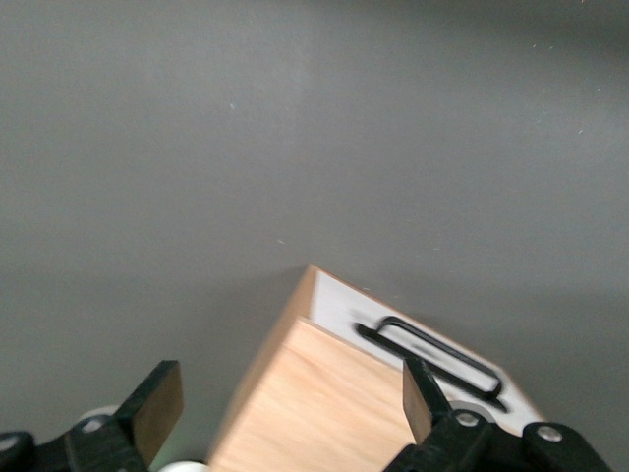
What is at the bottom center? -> It is a light wooden box with a white front and a black handle.
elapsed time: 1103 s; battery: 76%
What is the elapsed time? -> 1103 s
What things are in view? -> A wooden box with a white front and black handle, a grey surface, and two black gripper fingers with wood-coloured pads are in view.
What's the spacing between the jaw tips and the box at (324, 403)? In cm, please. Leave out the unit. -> 24.8
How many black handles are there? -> There is one black handle.
